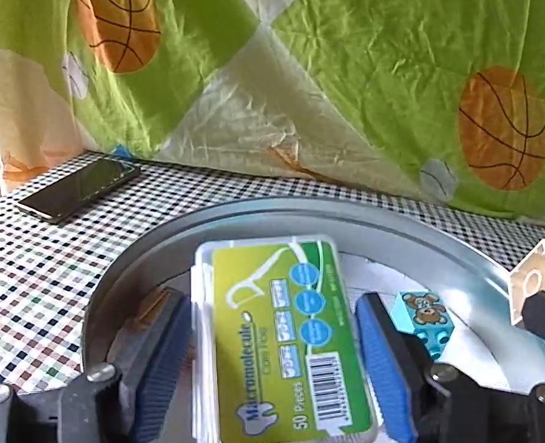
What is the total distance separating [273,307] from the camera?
0.371ft

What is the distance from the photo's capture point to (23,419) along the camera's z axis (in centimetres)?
6.3

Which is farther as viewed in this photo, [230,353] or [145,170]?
[145,170]

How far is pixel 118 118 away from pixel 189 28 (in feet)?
0.490

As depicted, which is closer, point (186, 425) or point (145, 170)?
point (186, 425)

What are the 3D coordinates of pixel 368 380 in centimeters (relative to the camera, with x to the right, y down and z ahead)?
(2.9, 4.8, 10.1)

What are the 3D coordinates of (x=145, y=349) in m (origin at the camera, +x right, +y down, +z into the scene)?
(-0.032, 0.032, 0.086)

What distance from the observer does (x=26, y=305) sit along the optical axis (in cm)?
22.4

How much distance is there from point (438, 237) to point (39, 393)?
0.267m

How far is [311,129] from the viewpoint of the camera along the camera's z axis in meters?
0.449

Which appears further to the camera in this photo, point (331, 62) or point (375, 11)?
point (331, 62)

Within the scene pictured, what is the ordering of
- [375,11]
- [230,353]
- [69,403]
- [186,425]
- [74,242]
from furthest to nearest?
[375,11] > [74,242] > [186,425] > [230,353] > [69,403]

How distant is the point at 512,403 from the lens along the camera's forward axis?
66mm

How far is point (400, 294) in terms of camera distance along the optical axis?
239 millimetres

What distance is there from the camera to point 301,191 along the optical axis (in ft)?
1.519

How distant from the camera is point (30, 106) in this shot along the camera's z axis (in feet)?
1.497

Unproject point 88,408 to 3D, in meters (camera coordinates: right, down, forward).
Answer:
(-0.038, 0.039, 0.063)

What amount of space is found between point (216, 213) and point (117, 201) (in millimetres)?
173

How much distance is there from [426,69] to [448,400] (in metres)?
0.397

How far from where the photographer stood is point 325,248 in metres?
0.128

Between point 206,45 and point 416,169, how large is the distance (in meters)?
0.305

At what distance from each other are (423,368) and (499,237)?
16.51 inches

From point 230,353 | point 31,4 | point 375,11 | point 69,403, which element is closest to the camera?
point 69,403
